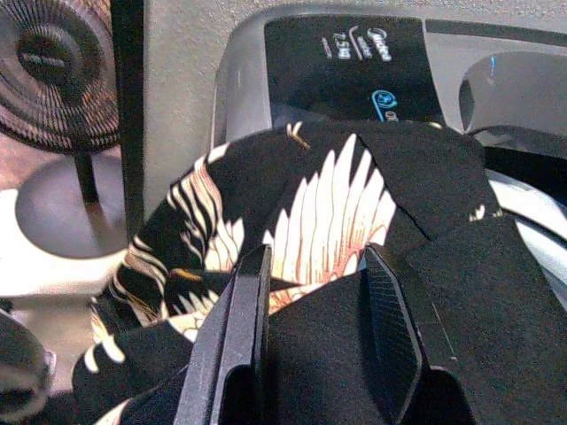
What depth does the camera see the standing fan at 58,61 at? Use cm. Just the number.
52
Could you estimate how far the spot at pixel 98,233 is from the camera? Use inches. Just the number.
31
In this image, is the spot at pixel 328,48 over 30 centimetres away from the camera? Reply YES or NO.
NO
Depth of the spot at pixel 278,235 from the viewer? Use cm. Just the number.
12
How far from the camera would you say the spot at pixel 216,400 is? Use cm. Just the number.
6
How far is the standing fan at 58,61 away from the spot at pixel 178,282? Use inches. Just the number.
21
